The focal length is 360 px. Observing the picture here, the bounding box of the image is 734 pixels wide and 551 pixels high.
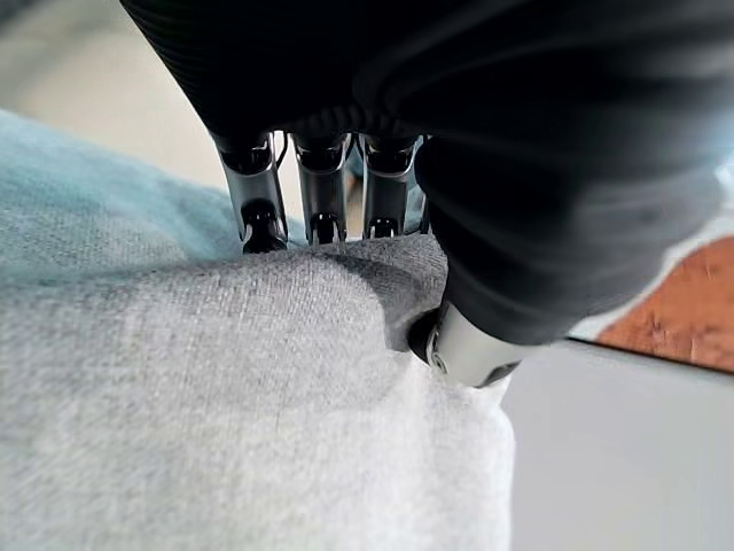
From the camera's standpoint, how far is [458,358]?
9.9 centimetres

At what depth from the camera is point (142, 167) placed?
155 millimetres

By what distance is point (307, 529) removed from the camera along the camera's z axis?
0.10 m

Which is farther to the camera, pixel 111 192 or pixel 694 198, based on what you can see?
pixel 111 192

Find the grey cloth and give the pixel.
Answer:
(228, 402)

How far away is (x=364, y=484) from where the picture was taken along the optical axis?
0.11 meters

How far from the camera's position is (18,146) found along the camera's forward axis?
13.0 centimetres

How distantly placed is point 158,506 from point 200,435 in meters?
0.02

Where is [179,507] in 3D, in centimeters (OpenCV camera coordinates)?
(-5.0, 5.4, 9.2)

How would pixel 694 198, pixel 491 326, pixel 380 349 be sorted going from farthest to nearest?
pixel 380 349 > pixel 491 326 > pixel 694 198

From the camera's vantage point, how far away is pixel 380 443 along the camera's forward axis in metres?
0.12

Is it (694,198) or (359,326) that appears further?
(359,326)

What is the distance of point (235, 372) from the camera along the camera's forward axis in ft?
0.33

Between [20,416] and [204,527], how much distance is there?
0.05 metres

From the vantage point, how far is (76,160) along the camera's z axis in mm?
139

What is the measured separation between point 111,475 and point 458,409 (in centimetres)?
10.5

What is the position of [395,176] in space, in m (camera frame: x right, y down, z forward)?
(0.008, -0.049, 0.148)

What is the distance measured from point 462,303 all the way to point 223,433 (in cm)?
7.3
